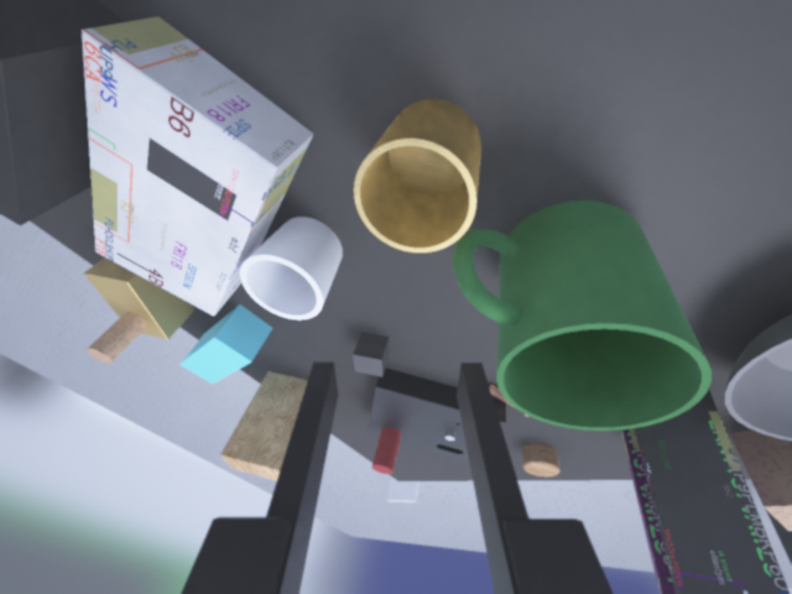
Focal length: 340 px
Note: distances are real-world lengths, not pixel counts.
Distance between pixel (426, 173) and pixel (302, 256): 9.0 cm
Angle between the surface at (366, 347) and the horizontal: 90°
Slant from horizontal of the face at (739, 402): 61°
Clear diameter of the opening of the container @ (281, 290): 4.9 cm
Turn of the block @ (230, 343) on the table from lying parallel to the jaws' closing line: 43°
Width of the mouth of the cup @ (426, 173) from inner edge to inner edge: 5.0 cm
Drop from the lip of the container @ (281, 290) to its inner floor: 4.5 cm
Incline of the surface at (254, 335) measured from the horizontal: 90°
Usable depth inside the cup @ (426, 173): 5.2 cm
